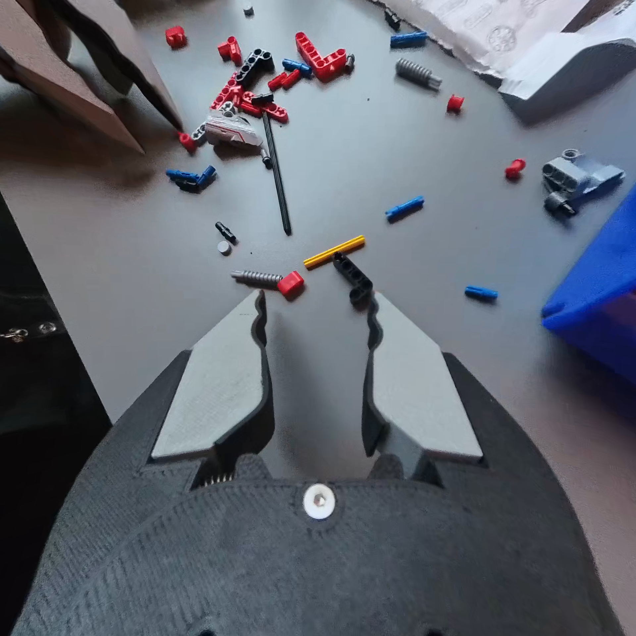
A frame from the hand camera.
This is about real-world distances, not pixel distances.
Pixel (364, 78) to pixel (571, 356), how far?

219 mm.

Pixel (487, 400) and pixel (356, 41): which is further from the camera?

Pixel (356, 41).

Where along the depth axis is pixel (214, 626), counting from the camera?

37 mm.

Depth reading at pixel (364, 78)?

189 mm.

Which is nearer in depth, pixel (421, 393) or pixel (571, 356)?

Pixel (421, 393).

